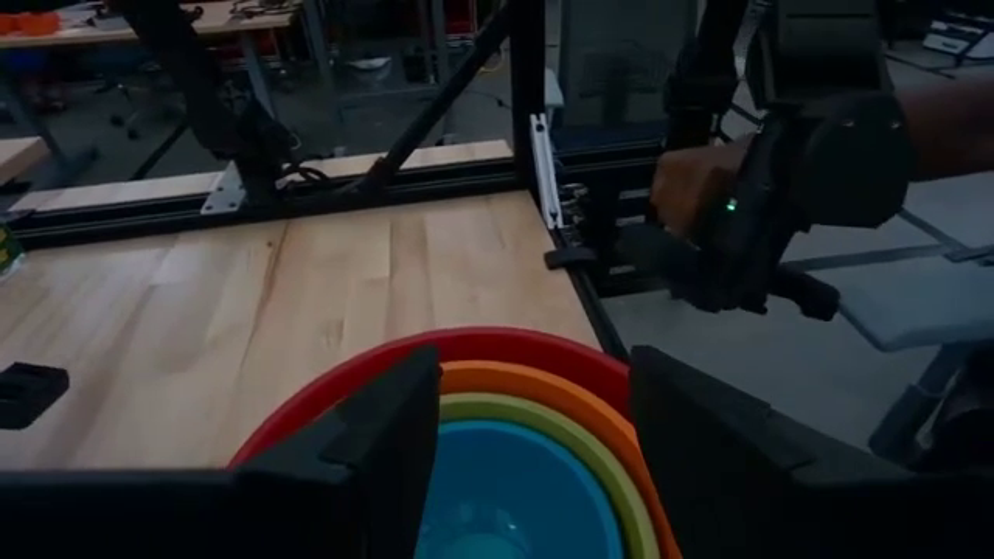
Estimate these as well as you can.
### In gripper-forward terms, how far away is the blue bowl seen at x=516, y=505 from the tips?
Approx. 0.136 meters

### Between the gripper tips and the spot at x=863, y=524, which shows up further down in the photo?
The spot at x=863, y=524

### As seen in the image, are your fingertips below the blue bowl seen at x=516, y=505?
No

